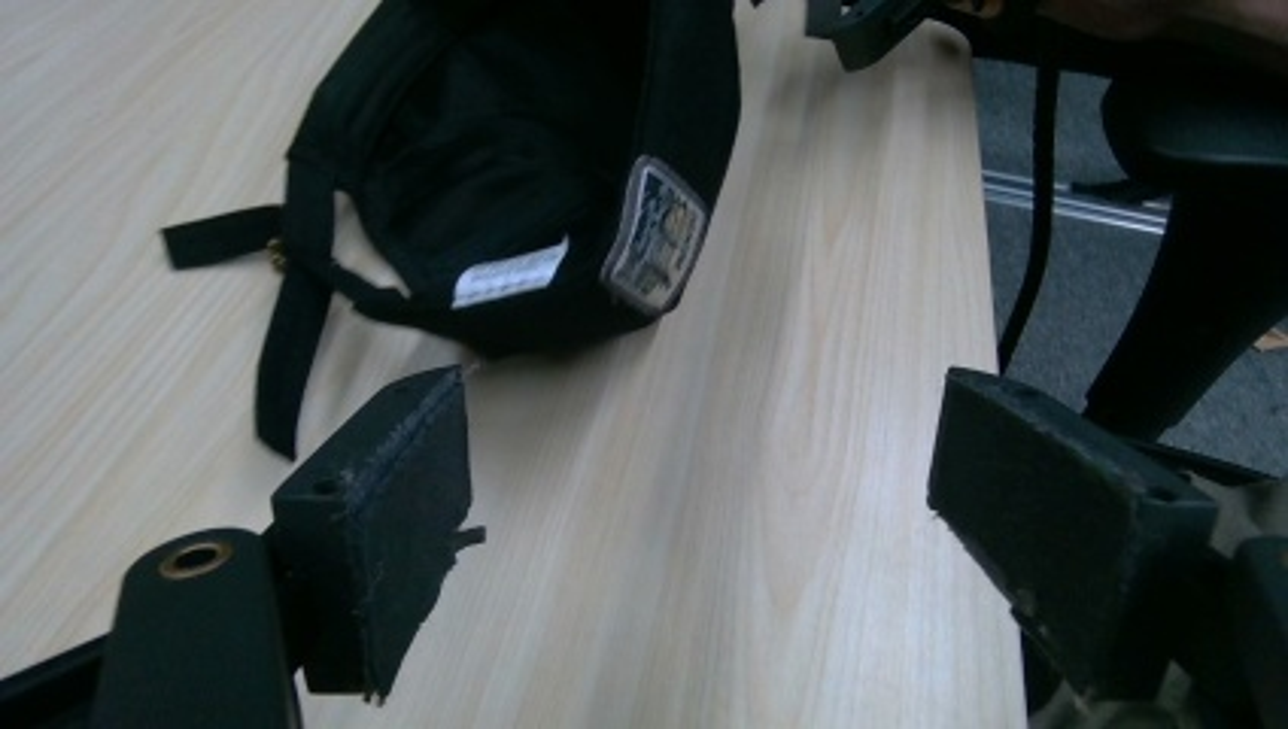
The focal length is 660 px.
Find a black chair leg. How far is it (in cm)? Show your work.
Location: (1213, 299)
Endpoints: (1147, 290), (1255, 339)
Apparent size = sqrt((1255 - 1147)^2 + (339 - 290)^2) = 119 px
Physical size: about 7.6 cm
Depth = focal length * physical size / apparent size = 660 * 7.6 / 119 = 42.2 cm
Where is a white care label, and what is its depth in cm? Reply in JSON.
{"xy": [499, 280], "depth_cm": 20.0}
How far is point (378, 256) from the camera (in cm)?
26.9
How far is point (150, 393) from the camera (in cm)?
23.0
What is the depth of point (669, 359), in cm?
24.5
